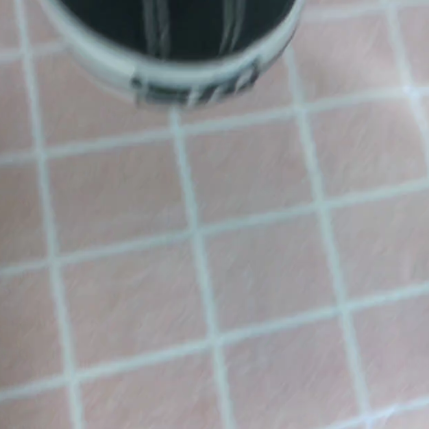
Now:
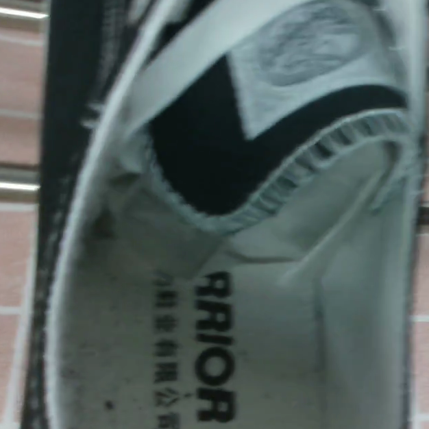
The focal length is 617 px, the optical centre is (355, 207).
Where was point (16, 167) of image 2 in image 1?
out of view
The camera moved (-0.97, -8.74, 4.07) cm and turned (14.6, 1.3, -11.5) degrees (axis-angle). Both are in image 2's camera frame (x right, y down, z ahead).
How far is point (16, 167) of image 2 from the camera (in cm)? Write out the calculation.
Same point in image 1: out of view, so can't triangulate
Depth by eye ≈ 23.8 cm
